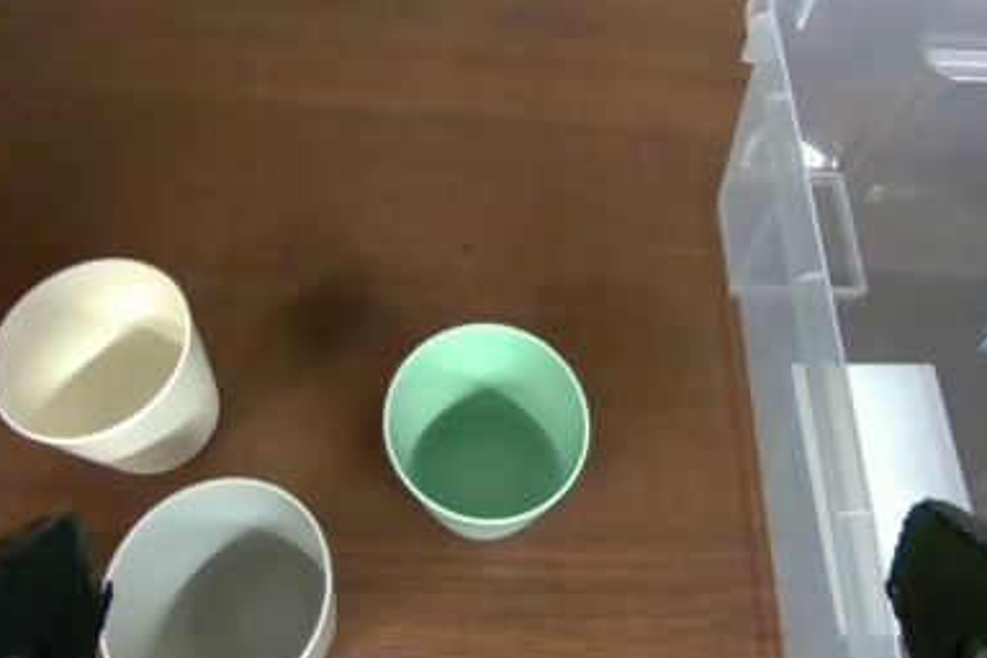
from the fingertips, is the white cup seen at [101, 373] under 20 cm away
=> no
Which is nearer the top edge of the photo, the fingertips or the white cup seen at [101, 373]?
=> the white cup seen at [101, 373]
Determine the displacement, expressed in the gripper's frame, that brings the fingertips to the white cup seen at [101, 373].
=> 17.5 cm left / 13.2 cm down / 23.1 cm forward
